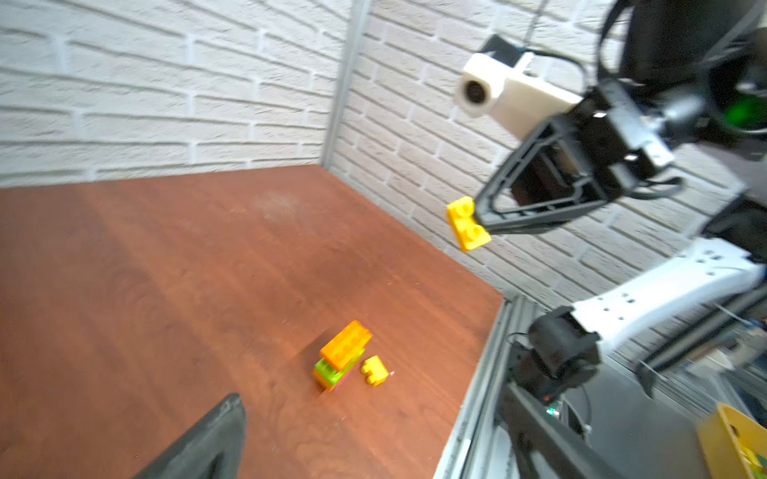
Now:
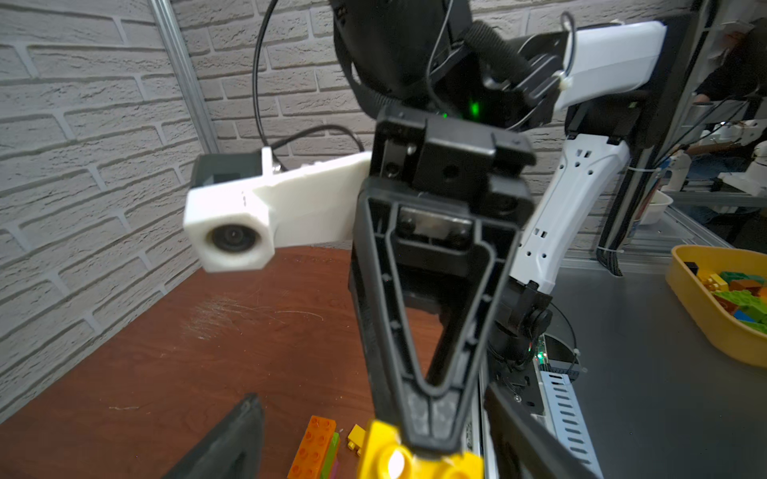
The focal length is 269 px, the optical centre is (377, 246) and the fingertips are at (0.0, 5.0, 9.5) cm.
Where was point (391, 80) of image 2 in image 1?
[644, 60]
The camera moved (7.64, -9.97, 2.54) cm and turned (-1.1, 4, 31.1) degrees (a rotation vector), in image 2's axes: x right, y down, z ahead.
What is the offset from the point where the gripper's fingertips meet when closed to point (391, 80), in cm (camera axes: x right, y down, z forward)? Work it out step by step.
Same point in image 1: (644, 60)
Lens distortion: small
Without the rotation = (644, 60) rotated by (1.1, -4, -31.1) degrees = (486, -42)
Disparity in y = -42 − 80 = -122 px
Pixels from centre = -42 − 246 = -288 px
Depth = (focal length × move down − pixels from centre × move ahead) / disparity = (269 × (-9.97) − (-288) × 2.54) / (-122) = (-2681.93 − (-731.52)) / (-122) = -1950.41 / (-122) = 16.0 cm
Right of the camera ≈ 0.8 cm
Down from the camera ≈ -9.3 cm
From the fingertips = (right, down, depth) − fingertips = (0.8, -9.3, 16.0) − (0.0, 5.0, 9.5) = (0.8, -14.3, 6.5) cm
If I closed now, would that point be between the fingertips? no
